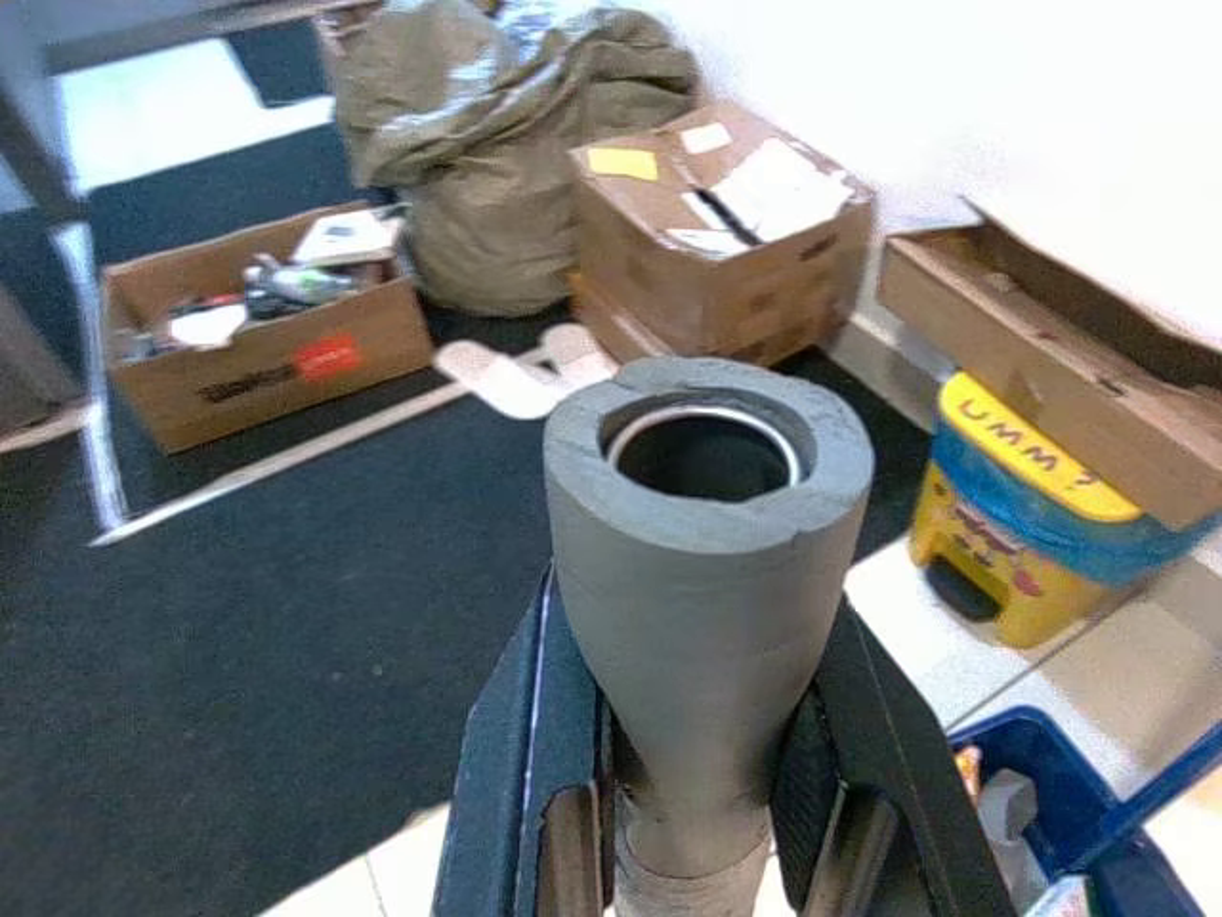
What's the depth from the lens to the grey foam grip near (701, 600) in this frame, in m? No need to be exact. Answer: Approximately 0.06 m.
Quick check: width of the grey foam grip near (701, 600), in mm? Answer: Maybe 24 mm.
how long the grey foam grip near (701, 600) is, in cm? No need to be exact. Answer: About 4 cm, I think.
